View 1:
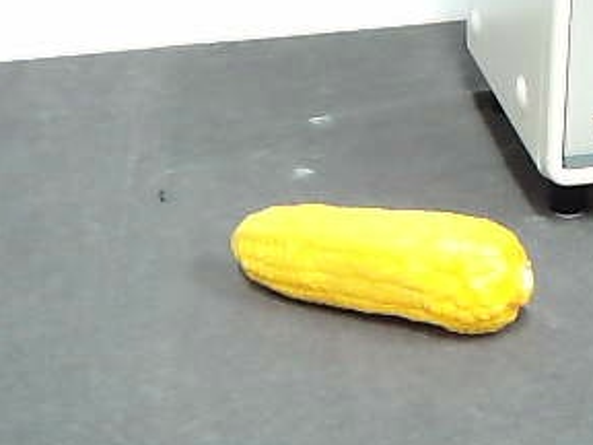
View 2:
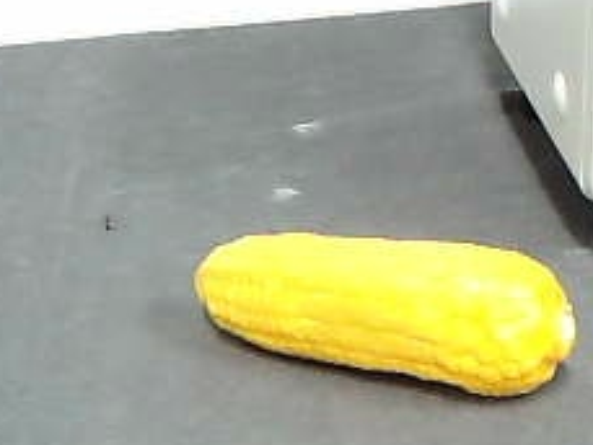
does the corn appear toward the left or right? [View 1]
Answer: right
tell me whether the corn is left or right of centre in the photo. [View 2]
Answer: right
